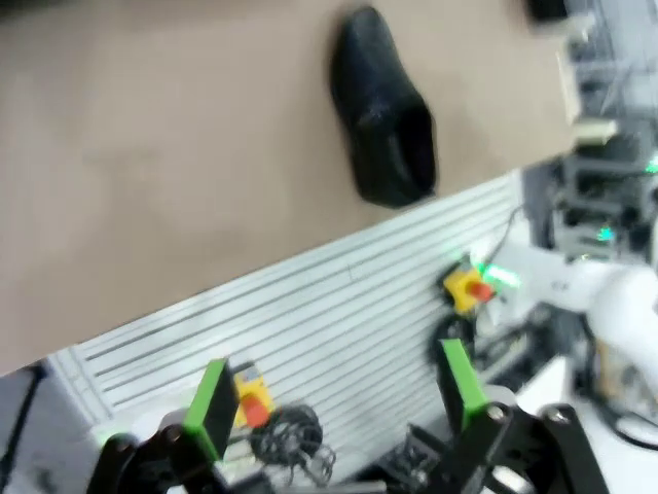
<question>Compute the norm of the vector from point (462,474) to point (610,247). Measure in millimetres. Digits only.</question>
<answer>2762</answer>
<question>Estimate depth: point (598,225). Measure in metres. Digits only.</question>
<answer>2.183</answer>
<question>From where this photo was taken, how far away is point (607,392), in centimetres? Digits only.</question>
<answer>201.3</answer>
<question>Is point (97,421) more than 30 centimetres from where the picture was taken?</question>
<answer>yes</answer>
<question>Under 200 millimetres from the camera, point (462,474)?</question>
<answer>yes</answer>
